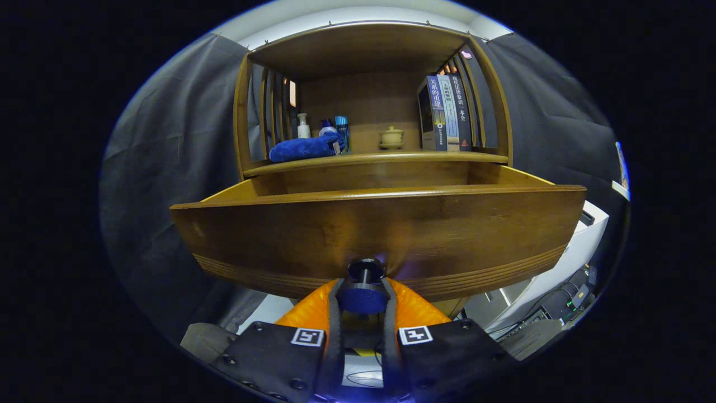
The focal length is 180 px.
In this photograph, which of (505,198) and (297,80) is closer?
(505,198)

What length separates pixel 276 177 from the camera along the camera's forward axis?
1.369 ft

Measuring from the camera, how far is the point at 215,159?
660mm

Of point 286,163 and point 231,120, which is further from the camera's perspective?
point 231,120

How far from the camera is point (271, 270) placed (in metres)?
0.17

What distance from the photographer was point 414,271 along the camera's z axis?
149 mm

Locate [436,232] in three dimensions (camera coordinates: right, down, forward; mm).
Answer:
(56, 21, 132)

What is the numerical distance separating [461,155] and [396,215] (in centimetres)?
23.9

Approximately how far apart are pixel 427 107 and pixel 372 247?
1.548 feet

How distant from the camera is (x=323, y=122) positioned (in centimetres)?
55.2

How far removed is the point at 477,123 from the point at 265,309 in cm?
98.5

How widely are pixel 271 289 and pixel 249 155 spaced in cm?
33.5

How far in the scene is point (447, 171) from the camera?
15.80 inches

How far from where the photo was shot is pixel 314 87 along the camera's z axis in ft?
1.78

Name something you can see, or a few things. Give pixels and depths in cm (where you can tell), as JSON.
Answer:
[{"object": "wooden countertop", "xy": [391, 157], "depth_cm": 29.2}, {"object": "dark round knob", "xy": [365, 291], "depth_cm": 10.7}, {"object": "shelf roof", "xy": [358, 48]}, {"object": "blue bottle", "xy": [342, 131], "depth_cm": 55.8}, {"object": "blue cloth", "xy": [304, 149], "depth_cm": 40.4}, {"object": "wooden drawer", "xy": [381, 229], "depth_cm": 13.5}]

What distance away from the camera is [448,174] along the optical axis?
40.4 centimetres

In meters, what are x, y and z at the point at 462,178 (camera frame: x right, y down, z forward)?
(0.246, -0.087, 0.404)

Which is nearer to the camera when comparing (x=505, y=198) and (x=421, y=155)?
(x=505, y=198)
